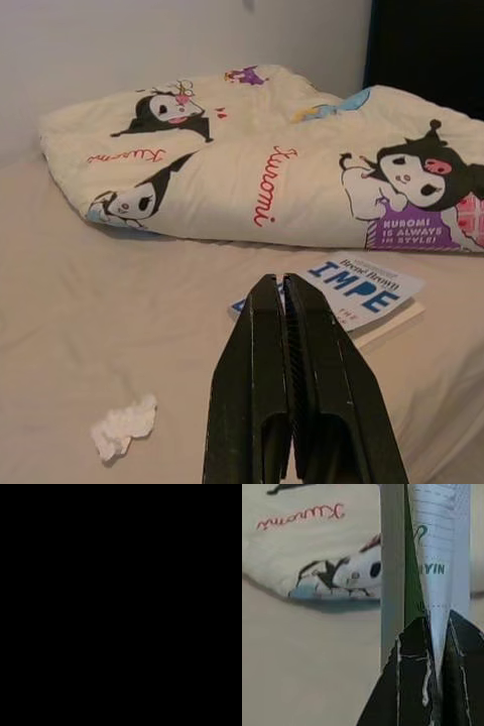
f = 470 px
Is pixel <460, 655> at a shallower depth than pixel <383, 511>? Return JSON. Answer: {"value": true}
Is pixel <461, 724> at a shallower depth than pixel <292, 659>? Return JSON. Answer: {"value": true}
Is pixel <328, 673> at a shallower depth than pixel <306, 554>? Return JSON. Answer: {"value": true}
In this photo, does pixel <416, 708> lie less than 7 inches from the point the shot was taken from? Return JSON. Answer: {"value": true}
Estimate the true distance between pixel <328, 673> and pixel <306, 554>. Answer in inches. Round it. Return JSON. Answer: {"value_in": 8}
Pixel <460, 655> and pixel <292, 659>: distance, in inches? Round it. Return JSON. Answer: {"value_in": 21}
